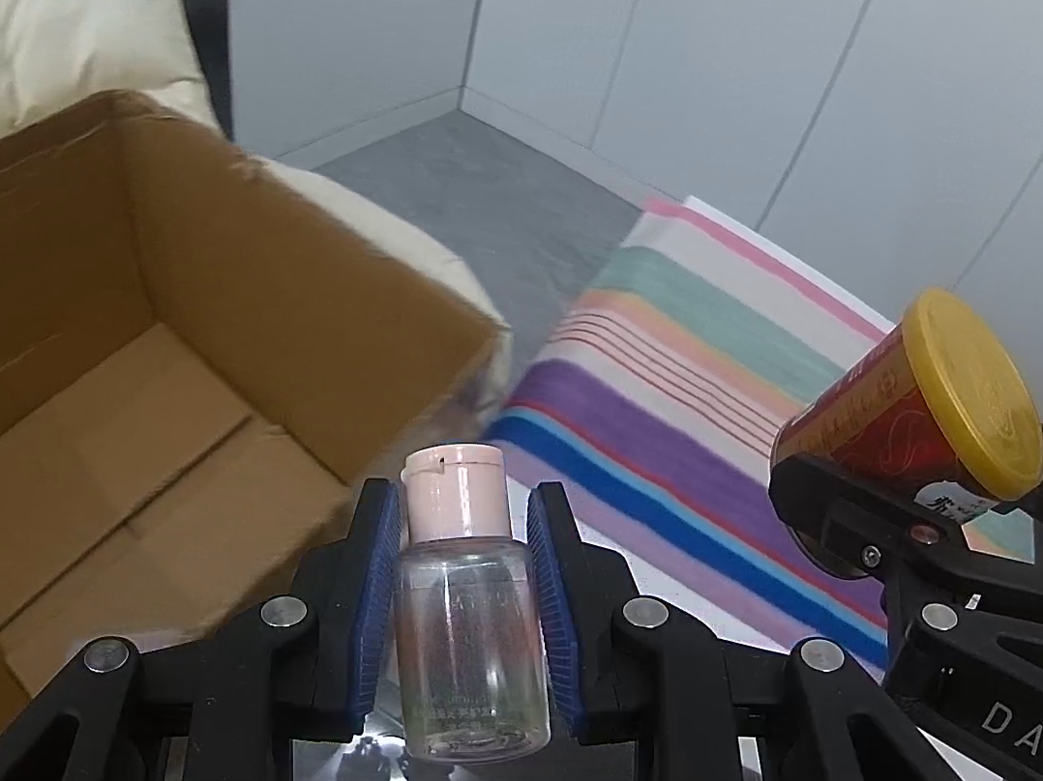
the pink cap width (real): 0.8 in.
